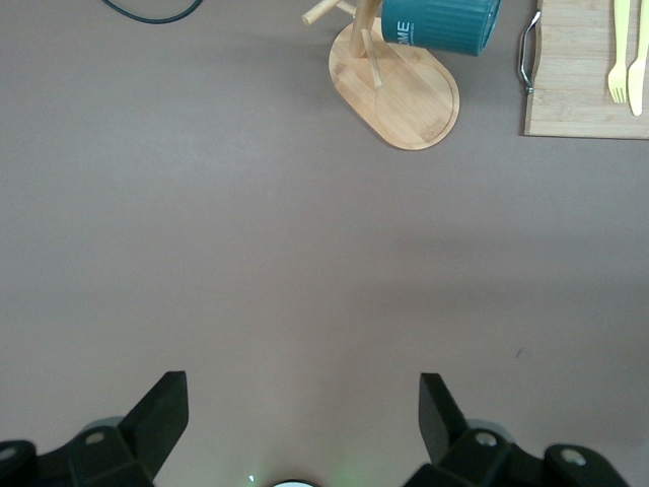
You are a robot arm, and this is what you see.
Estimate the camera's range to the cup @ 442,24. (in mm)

363 mm

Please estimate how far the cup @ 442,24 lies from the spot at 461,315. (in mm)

449 mm

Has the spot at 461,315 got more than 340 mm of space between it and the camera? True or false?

true

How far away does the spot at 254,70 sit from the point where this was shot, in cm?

59.3 cm

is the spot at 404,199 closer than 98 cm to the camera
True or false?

true

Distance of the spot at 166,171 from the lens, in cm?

61.6 cm

